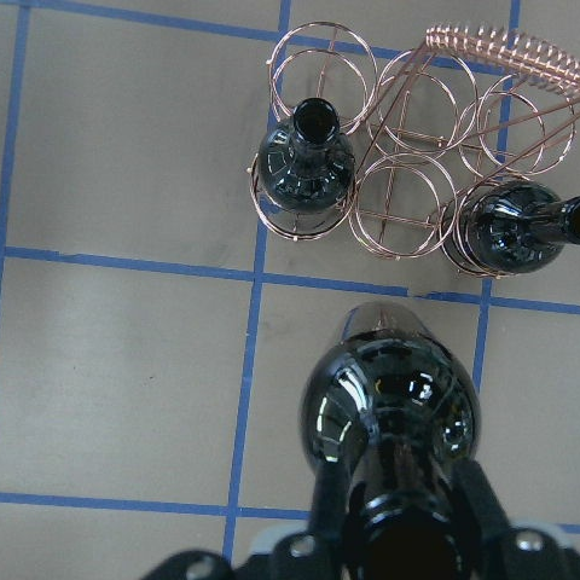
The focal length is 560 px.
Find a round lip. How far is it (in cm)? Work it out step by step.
Pixel: (314, 117)
Opposite edges: (315, 98), (315, 144)
Apparent size = 144 - 98 = 46 px
Physical size: about 2.5 cm
Depth = focal length * physical size / apparent size = 560 * 2.5 / 46 = 30.4 cm
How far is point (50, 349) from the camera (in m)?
0.541
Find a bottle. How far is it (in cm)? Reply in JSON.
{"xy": [303, 156], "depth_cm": 34.2}
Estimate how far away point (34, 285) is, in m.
0.537
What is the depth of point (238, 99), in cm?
55.4
